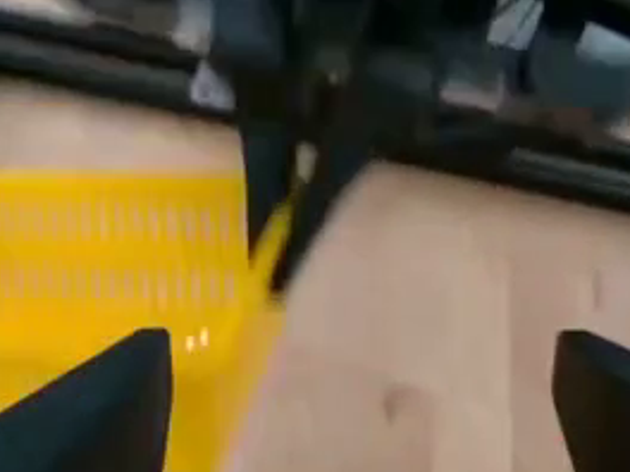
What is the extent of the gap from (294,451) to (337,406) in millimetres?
39

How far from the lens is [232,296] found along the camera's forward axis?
11.46 inches

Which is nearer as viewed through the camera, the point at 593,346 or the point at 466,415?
the point at 593,346

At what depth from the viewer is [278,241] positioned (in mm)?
238

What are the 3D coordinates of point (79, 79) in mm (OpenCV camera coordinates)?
(-184, -122, 599)

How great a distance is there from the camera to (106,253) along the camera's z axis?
29.6cm

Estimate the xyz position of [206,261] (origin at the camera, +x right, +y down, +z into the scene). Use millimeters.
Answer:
(-41, 9, 288)

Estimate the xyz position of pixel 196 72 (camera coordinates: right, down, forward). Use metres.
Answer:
(-0.096, -0.132, 0.624)

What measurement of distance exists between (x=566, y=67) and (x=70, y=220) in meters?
0.18

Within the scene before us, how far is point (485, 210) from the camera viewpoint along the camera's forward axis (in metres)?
0.58

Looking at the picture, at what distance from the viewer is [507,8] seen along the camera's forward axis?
0.81 metres

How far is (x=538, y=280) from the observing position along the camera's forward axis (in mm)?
540

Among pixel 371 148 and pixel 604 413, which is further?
pixel 371 148

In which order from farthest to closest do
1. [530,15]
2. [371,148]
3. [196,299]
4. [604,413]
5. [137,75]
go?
[530,15] → [137,75] → [196,299] → [371,148] → [604,413]

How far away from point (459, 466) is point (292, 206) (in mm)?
248

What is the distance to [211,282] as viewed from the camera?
0.29 metres

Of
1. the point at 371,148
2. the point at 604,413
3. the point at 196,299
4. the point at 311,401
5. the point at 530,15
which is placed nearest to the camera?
the point at 604,413

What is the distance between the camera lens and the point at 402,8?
0.721 feet

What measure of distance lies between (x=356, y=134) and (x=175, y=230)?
90mm

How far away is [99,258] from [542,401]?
0.963 ft

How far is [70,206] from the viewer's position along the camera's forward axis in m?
0.29

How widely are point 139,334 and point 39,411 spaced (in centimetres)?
2.7
